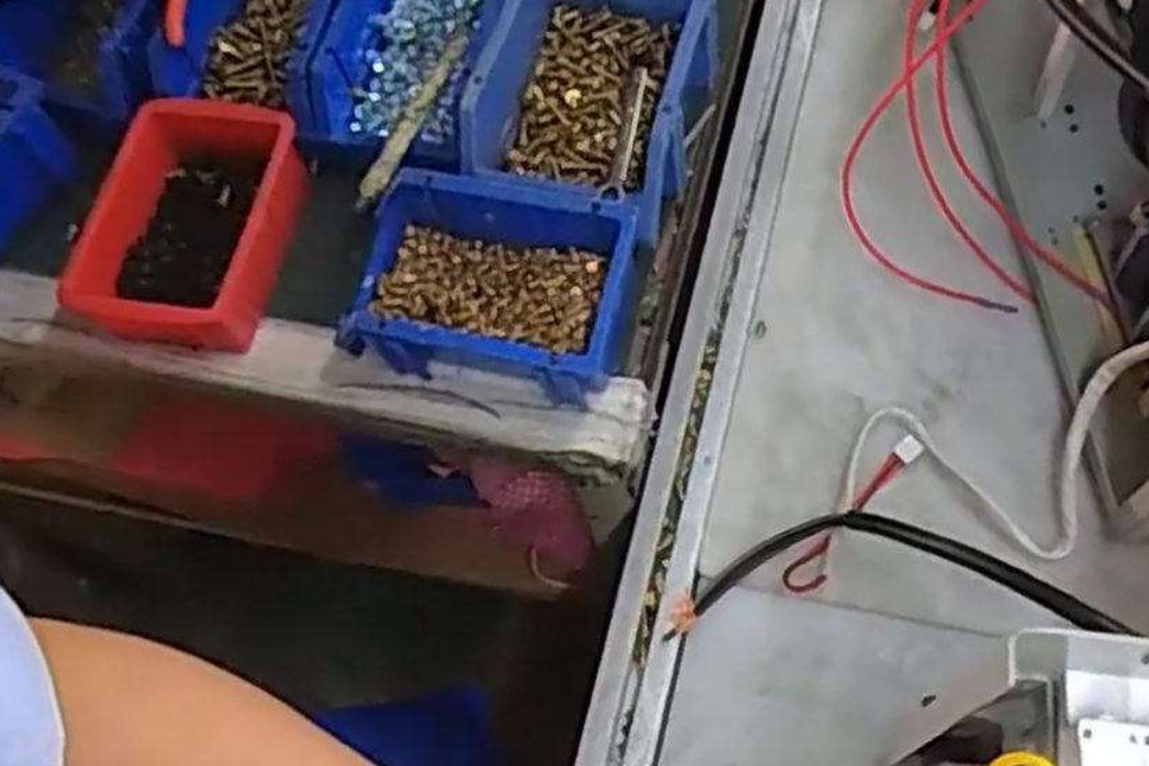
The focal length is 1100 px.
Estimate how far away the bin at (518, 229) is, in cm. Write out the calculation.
Opposite edges: (365, 264), (631, 316)
True size ≈ 15.4 cm
Size in the image = √((631 − 365)² + (316 − 264)²) = 271 px
Depth = focal length × true size ÷ size in the image = 1100 × 15.4 ÷ 271 = 62.5 cm
